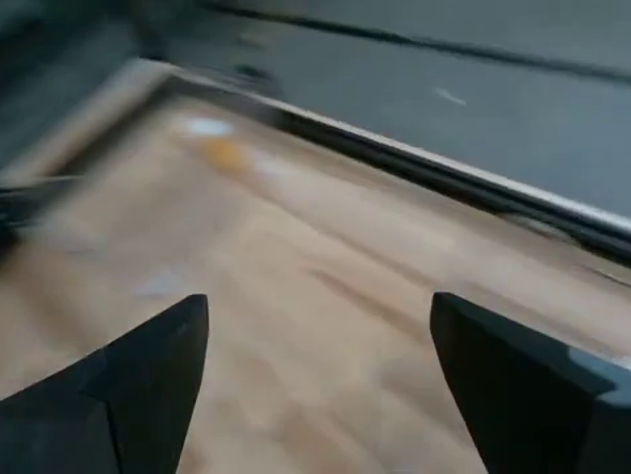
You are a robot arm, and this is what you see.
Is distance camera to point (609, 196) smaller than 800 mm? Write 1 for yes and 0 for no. 0
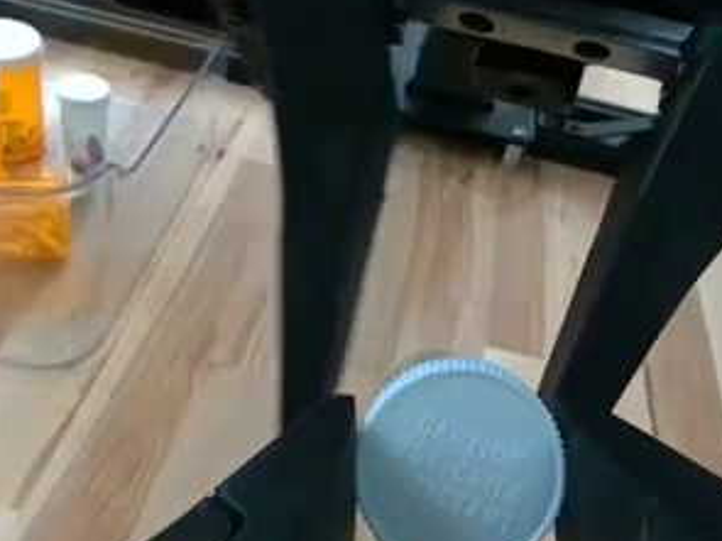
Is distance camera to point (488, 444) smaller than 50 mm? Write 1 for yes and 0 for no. 0
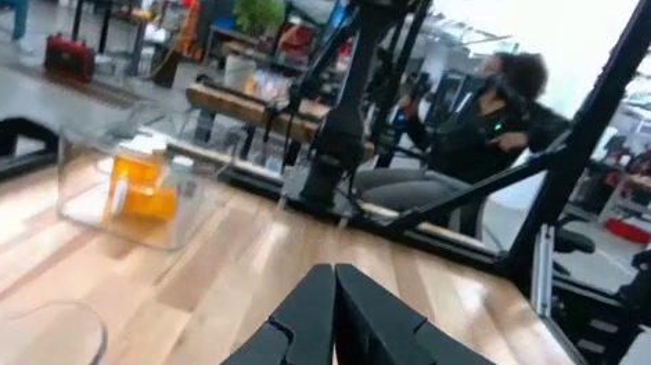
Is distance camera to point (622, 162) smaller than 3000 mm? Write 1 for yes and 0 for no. 0
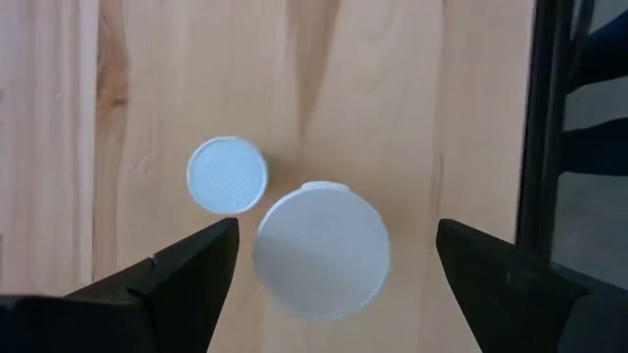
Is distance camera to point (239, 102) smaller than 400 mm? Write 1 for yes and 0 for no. 1
